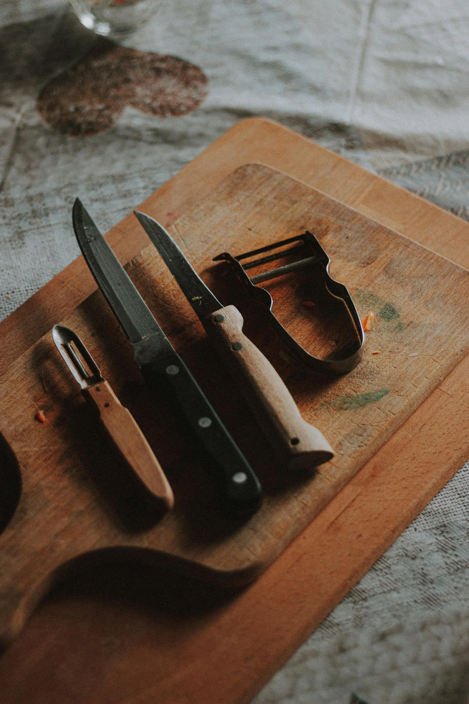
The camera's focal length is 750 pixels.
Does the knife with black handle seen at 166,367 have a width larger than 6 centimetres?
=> No
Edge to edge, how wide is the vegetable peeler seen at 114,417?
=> ~1.6 centimetres
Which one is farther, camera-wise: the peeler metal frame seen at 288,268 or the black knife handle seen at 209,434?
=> The peeler metal frame
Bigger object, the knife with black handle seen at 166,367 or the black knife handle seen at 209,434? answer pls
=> The knife with black handle
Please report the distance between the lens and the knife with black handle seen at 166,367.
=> ~46.4 centimetres
